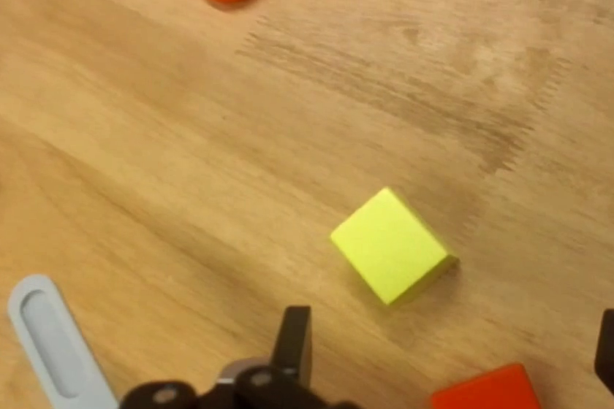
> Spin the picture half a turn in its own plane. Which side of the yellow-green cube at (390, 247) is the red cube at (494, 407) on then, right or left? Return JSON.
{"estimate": "left"}
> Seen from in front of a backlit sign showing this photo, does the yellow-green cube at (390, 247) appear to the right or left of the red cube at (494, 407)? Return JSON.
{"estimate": "left"}
